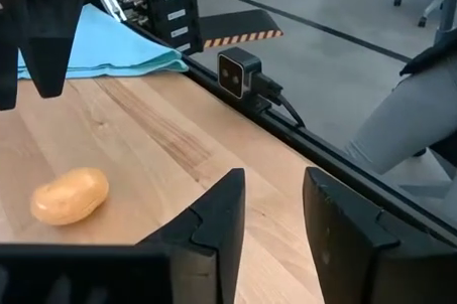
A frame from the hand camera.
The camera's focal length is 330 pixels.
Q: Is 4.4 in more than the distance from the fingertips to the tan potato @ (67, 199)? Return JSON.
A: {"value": false}
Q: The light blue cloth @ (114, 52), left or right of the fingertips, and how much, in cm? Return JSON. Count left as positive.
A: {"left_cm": 20}
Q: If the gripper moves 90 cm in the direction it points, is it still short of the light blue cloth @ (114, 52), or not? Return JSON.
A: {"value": false}
